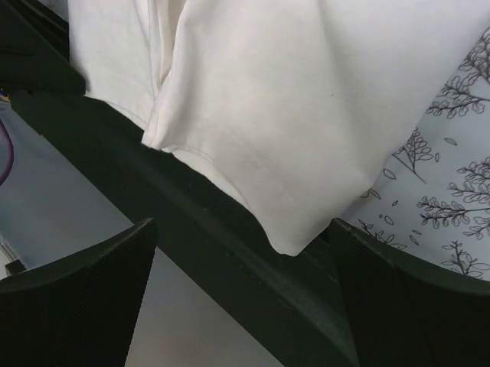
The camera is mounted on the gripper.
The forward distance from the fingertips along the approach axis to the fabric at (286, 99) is 5 cm.
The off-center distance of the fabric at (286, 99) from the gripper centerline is 2 cm right.
